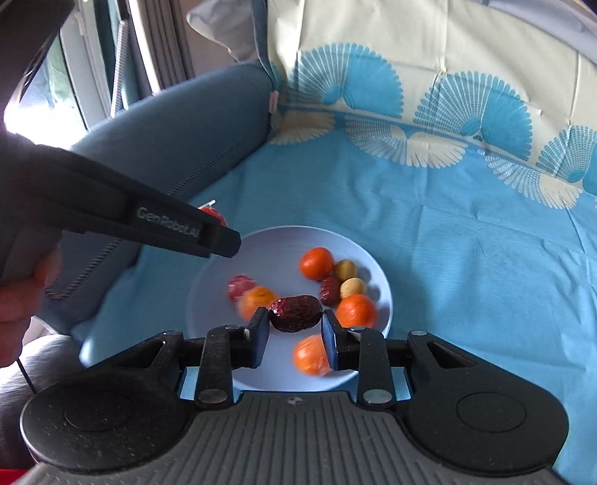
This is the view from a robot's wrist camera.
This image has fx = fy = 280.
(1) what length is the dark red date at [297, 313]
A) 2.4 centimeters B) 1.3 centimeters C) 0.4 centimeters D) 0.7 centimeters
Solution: A) 2.4 centimeters
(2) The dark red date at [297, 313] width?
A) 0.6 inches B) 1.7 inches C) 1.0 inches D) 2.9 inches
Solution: A) 0.6 inches
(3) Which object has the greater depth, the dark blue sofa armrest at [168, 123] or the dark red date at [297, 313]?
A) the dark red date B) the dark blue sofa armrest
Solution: B) the dark blue sofa armrest
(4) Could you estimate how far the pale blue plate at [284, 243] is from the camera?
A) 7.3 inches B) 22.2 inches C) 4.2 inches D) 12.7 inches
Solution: D) 12.7 inches
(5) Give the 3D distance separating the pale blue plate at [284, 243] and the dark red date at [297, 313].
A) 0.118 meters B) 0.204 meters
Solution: B) 0.204 meters
